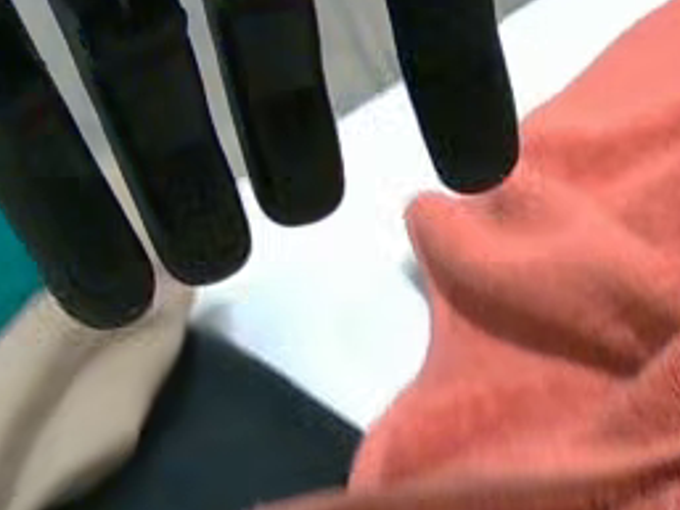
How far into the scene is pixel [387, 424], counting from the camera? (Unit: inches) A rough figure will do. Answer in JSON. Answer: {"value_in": 13}
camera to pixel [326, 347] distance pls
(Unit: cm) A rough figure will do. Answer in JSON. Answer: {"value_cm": 42}
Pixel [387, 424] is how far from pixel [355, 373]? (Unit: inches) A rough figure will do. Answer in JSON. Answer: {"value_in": 3}
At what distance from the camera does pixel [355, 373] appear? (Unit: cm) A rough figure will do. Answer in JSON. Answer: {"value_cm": 39}
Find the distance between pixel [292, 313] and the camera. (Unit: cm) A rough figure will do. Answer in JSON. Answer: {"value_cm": 47}
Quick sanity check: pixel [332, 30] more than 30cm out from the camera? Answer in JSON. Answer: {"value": true}
